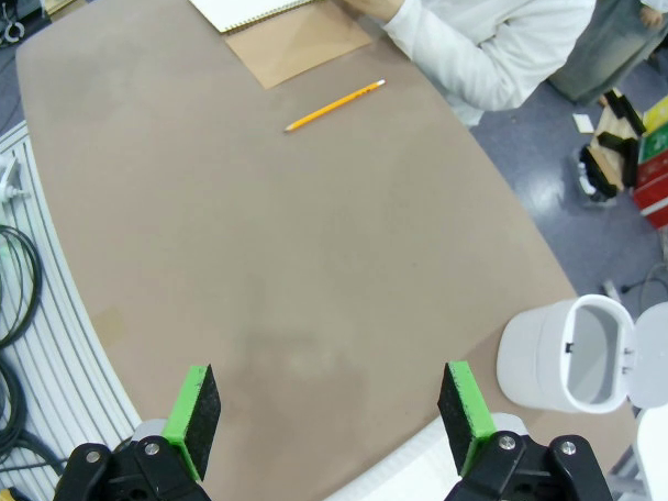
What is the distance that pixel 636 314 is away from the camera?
155.4 cm

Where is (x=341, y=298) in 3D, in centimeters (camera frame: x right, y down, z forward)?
(0.9, 5.7, 47.9)

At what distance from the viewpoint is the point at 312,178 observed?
1.694 ft

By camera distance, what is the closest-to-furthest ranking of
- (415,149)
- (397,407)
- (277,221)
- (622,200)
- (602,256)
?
(397,407) < (277,221) < (415,149) < (602,256) < (622,200)

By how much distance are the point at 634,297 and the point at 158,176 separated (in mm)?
2057

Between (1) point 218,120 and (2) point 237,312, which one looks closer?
(2) point 237,312

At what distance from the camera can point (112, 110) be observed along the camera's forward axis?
1.658 ft

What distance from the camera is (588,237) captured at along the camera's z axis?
160.8 cm

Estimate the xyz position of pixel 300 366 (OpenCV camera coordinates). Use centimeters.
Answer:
(-3.9, 13.4, 45.1)

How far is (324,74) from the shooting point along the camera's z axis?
1.860ft

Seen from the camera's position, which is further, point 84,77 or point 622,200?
point 622,200

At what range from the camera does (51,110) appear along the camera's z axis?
0.49 meters

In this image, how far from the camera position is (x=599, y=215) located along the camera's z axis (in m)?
1.65

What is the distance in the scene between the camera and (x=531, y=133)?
1.71m

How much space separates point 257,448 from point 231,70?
52.0cm

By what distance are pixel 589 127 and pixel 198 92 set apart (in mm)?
2069

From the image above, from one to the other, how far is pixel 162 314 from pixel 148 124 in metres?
0.27

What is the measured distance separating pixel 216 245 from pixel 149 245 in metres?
0.09

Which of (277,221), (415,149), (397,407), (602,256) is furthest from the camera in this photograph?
(602,256)

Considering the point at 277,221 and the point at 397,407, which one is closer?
the point at 397,407

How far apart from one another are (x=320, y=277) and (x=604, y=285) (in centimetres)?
163.1

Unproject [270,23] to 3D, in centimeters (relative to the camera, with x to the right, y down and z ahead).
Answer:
(-10.4, -37.5, 58.3)

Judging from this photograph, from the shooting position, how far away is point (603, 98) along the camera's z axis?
1.90 metres
